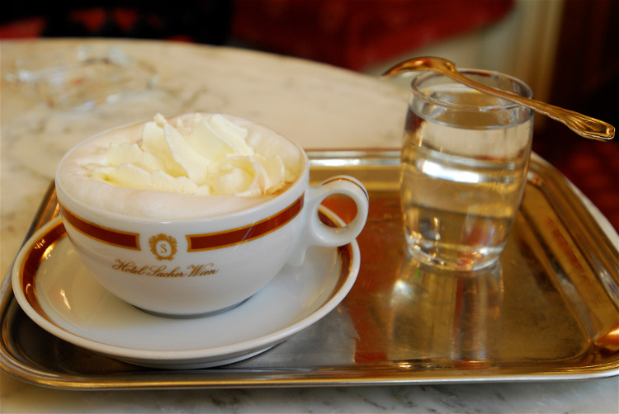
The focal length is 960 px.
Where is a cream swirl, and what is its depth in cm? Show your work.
Pixel: (191, 160)
Edges: (89, 165), (282, 163)
Size in pixels = √((282 - 89)² + (165 - 163)²) = 193 px
Actual size ≈ 8.2 cm
Distance = focal length × actual size / size in pixels = 960 × 8.2 / 193 = 40.8 cm
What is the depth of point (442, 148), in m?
0.463
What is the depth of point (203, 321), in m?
0.411
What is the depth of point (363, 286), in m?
0.456
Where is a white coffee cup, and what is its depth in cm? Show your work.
Pixel: (204, 246)
Edges: (82, 261), (365, 221)
Size in pixels = √((365 - 82)² + (261 - 221)²) = 286 px
Actual size ≈ 11.5 cm
Distance = focal length × actual size / size in pixels = 960 × 11.5 / 286 = 38.6 cm
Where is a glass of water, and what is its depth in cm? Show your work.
Pixel: (464, 169)
Edges: (452, 268), (474, 70)
Size in pixels = √((474 - 452)² + (268 - 70)²) = 199 px
Actual size ≈ 9.6 cm
Distance = focal length × actual size / size in pixels = 960 × 9.6 / 199 = 46.3 cm
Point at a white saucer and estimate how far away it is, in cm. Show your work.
Pixel: (171, 336)
Edges: (20, 304), (332, 309)
Size in pixels = √((332 - 20)² + (309 - 304)²) = 312 px
Actual size ≈ 13.3 cm
Distance = focal length × actual size / size in pixels = 960 × 13.3 / 312 = 40.9 cm
